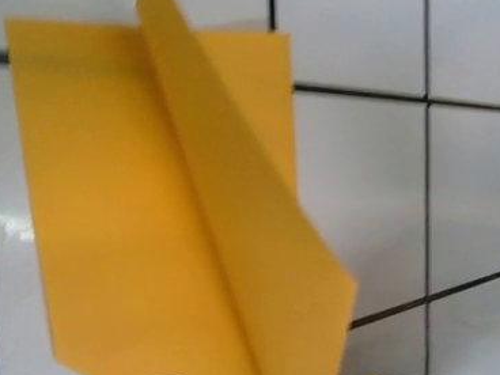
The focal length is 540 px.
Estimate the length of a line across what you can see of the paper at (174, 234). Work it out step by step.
Physical size: about 7.3 cm
Endpoints: (40, 256), (302, 214)
Size in pixels = sqrt((302 - 40)^2 + (256 - 214)^2) = 265 px
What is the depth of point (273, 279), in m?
0.169
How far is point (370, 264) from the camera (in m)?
0.241
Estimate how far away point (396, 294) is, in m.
0.256
